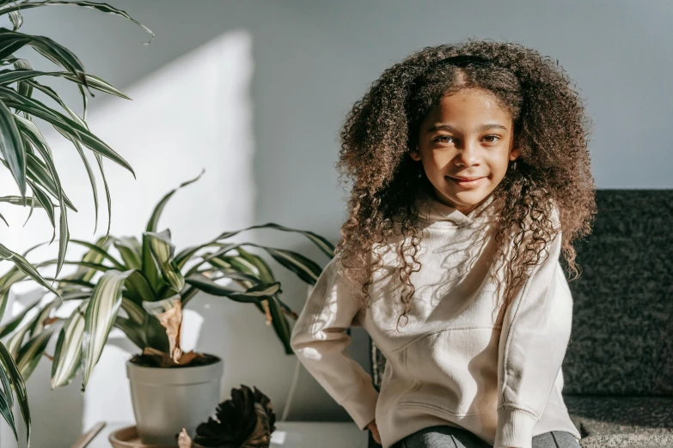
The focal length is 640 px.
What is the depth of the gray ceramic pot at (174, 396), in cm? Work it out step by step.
Endpoints: (126, 368), (223, 368)
True span: about 19.6 cm
Apparent span = 223 - 126 = 97 px
Depth = focal length * true span / apparent span = 640 * 19.6 / 97 = 129.3 cm
